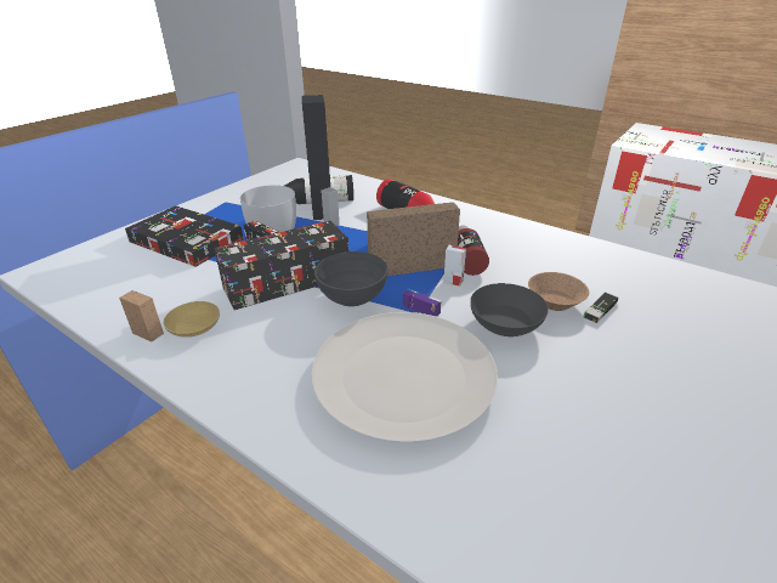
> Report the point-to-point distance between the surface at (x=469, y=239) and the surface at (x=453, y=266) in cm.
7.9 cm.
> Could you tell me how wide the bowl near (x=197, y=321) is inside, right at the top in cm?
8.2 cm.
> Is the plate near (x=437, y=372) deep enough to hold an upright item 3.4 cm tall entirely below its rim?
No.
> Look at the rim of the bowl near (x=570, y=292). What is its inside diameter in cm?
9.3 cm.
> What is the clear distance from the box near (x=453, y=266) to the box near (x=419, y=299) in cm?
8.5 cm.
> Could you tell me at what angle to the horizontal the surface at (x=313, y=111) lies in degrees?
90 degrees.
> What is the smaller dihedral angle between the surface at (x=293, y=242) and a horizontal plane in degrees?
0 degrees.
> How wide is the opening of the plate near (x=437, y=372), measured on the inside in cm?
25.5 cm.
